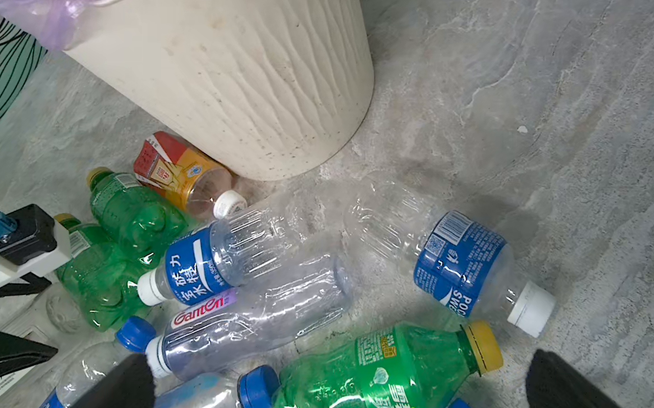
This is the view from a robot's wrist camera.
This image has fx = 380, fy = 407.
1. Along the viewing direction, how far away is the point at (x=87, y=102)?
58.6 centimetres
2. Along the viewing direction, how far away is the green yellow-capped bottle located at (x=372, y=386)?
26.2 centimetres
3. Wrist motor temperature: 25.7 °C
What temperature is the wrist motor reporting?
25.7 °C
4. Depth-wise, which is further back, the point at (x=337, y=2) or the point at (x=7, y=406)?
the point at (x=7, y=406)
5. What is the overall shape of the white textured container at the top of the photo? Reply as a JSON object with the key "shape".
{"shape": "round, roughly cylindrical"}
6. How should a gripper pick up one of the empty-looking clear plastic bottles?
Grip it gently around the middle so the thin plastic doesn't crush or slip.
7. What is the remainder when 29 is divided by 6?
The remainder is 5, because 6 times 4 is 24 and 29 minus 24 is 5.
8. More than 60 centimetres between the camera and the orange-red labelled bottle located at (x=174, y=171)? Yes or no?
no
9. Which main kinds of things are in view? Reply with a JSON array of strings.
["clear plastic bottles", "green plastic bottles", "white textured bin", "grey marbled floor", "black gripper parts"]
